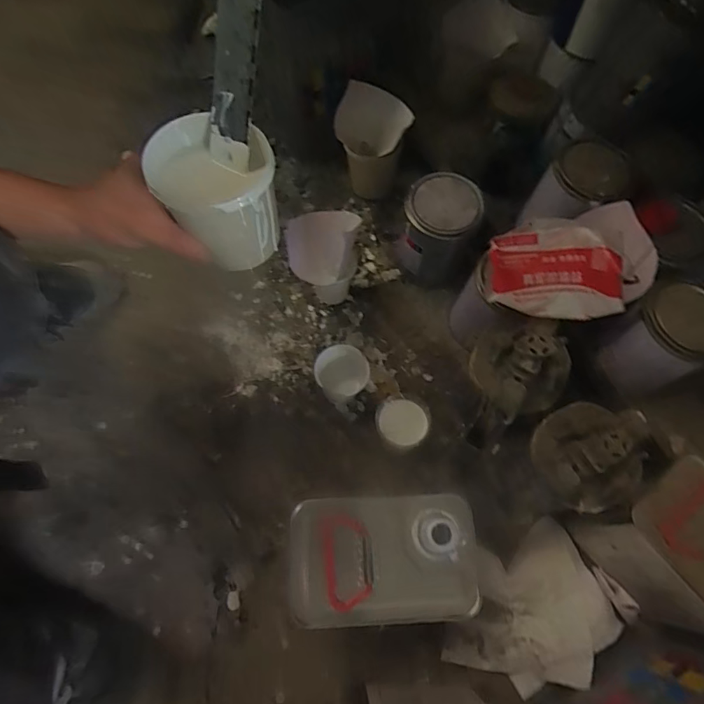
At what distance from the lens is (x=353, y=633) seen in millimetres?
542

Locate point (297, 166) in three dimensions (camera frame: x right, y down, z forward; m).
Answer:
(-0.091, -0.313, 0.789)

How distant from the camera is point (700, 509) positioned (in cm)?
45.3

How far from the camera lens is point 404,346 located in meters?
0.683

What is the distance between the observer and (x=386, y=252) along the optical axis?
29.10 inches

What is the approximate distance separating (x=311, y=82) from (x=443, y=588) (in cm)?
66.9

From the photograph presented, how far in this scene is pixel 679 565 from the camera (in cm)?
43.7

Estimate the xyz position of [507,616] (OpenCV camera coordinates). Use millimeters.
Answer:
(183, 310, 527)

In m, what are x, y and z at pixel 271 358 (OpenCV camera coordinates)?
(-0.117, 0.010, 0.670)

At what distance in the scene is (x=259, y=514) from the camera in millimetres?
590

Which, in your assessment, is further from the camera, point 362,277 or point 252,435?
point 362,277

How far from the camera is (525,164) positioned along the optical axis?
71.9 centimetres

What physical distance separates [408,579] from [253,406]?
12.65 inches

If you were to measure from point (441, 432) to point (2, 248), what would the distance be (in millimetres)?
524

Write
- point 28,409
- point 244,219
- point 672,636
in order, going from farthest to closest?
1. point 28,409
2. point 672,636
3. point 244,219

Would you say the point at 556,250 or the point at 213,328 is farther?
the point at 213,328

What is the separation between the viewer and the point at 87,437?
0.634 metres

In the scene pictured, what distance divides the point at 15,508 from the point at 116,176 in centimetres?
47.7

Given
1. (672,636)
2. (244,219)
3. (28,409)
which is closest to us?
(244,219)

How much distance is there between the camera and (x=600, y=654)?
0.511 meters

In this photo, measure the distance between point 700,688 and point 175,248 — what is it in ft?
1.930

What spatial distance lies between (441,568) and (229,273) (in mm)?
514

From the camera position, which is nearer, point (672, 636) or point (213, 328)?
point (672, 636)
